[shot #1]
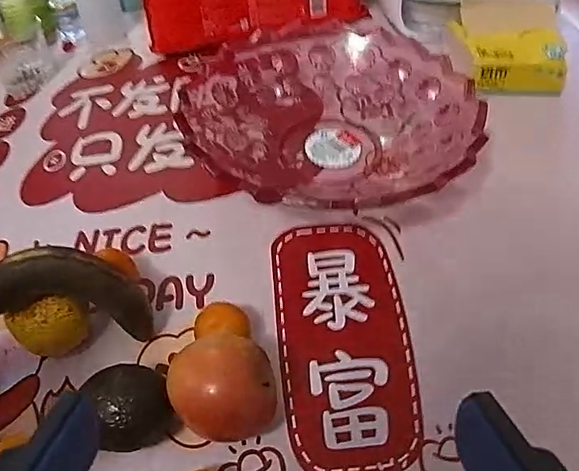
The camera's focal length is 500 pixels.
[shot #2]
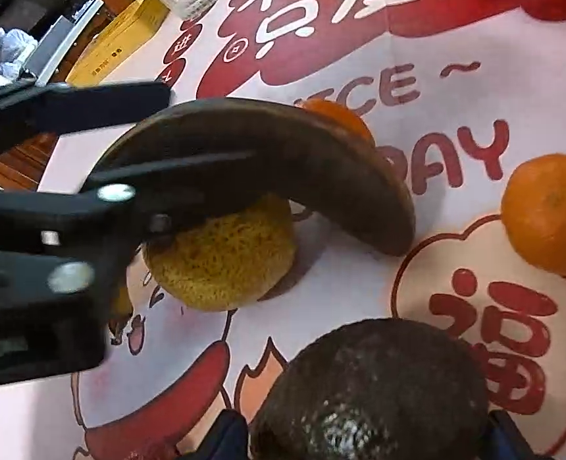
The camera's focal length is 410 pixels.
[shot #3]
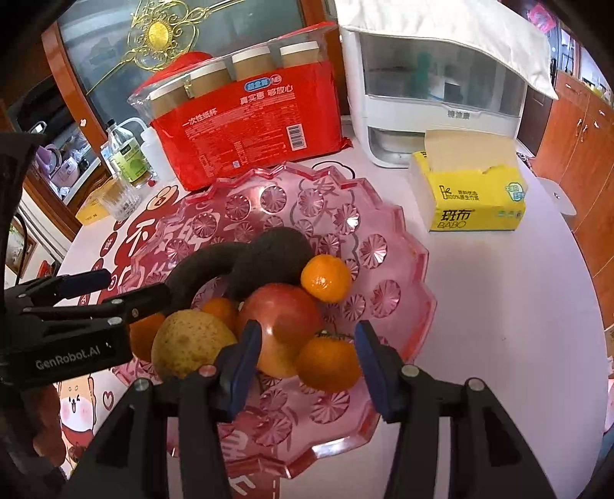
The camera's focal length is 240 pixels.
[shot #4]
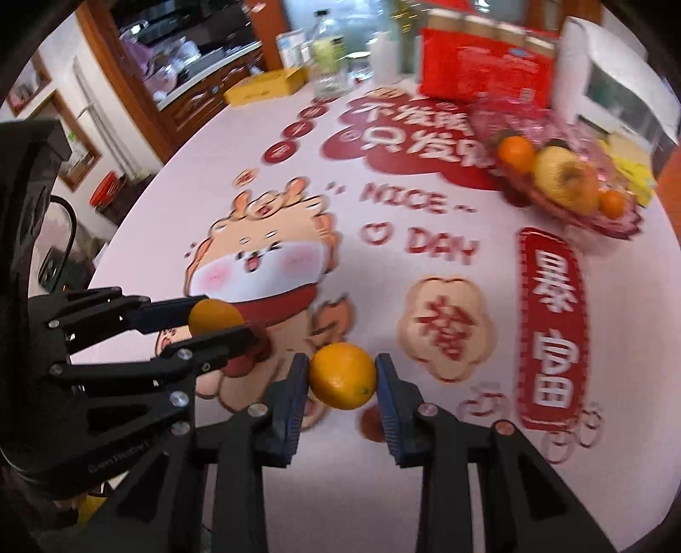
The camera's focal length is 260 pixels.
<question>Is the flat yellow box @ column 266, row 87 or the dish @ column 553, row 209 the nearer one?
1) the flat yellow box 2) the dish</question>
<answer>2</answer>
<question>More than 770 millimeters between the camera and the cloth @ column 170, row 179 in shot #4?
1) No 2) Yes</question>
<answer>1</answer>
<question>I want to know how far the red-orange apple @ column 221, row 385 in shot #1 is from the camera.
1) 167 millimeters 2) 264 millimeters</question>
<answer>2</answer>
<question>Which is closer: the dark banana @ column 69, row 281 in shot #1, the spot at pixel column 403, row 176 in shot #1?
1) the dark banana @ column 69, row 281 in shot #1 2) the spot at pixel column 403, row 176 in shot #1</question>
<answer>1</answer>
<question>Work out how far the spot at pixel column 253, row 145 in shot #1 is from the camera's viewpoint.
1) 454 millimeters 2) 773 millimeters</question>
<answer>1</answer>
